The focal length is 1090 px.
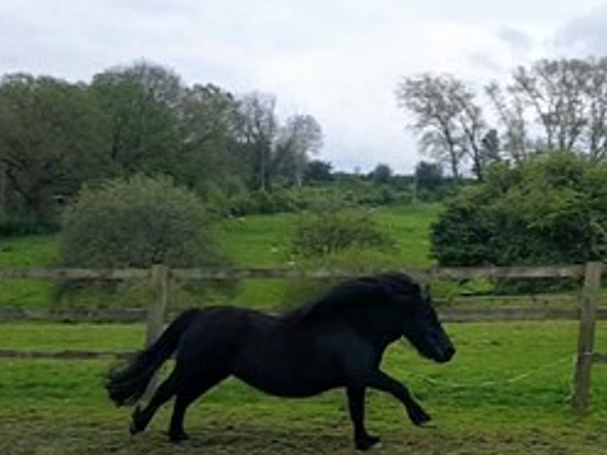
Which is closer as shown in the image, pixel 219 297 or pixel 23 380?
pixel 23 380

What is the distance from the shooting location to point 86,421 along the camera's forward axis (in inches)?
395

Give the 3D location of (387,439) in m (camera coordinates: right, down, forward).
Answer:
(0.69, 1.74, 8.84)

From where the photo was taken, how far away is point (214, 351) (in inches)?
334

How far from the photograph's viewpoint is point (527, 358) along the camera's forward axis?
15079 millimetres

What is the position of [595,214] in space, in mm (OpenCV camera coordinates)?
(11578, -508, 43194)

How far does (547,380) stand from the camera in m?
11.9

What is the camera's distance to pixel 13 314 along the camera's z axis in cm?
1142

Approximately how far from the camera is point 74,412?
1064cm

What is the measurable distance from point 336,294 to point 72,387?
481 centimetres

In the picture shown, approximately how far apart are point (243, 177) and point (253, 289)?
3816 centimetres

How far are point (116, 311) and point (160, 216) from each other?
1155 inches

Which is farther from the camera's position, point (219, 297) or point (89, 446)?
point (219, 297)

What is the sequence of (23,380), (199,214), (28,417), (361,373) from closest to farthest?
(361,373) → (28,417) → (23,380) → (199,214)

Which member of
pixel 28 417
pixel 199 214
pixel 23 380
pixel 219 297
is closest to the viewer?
pixel 28 417

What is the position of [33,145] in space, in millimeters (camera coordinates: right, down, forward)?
(-13919, -4158, 56814)

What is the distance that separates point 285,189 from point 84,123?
814 inches

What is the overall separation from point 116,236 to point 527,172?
701 inches

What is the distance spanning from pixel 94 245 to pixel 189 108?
80.7 feet

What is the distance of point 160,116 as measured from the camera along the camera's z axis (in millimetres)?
60890

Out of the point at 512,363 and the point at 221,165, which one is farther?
the point at 221,165

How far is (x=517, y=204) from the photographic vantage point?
4458 cm

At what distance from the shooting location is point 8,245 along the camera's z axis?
54338 millimetres
